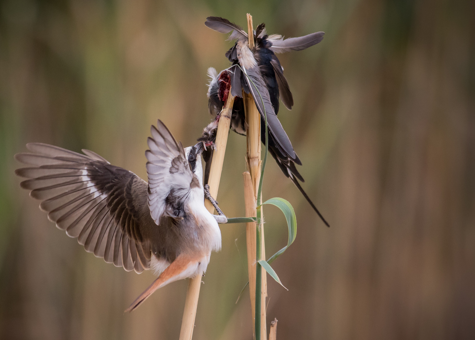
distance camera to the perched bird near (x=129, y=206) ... 28.0cm
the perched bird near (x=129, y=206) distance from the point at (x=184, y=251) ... 5.4cm
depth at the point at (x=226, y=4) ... 36.7cm
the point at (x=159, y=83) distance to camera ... 38.6cm
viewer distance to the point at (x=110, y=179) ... 28.3cm
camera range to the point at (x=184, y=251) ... 25.2cm
